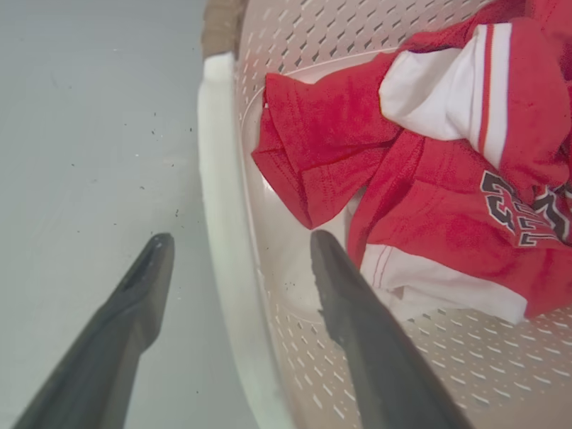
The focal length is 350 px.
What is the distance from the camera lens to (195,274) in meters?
0.265

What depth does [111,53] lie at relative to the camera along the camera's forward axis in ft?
0.879

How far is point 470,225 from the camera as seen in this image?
241 mm

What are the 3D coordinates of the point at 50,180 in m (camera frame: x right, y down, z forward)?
(-0.190, -0.028, 0.263)

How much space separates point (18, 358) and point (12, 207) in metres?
0.117

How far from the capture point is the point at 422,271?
0.835ft

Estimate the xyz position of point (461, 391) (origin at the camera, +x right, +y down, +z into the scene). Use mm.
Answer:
(103, 104, 210)

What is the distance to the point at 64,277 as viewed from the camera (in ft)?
0.829

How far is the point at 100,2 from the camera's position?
0.865 feet

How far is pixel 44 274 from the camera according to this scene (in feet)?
0.822

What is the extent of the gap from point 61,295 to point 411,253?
0.262 m

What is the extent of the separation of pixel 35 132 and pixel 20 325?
153 millimetres

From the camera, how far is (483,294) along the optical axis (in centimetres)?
24.1

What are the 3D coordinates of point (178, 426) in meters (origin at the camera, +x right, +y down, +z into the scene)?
(-0.086, 0.169, 0.266)

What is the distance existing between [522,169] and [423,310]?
11.8 cm

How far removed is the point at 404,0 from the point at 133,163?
22.1cm

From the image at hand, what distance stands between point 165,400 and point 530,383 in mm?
248

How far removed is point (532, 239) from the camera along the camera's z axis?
23.6 cm
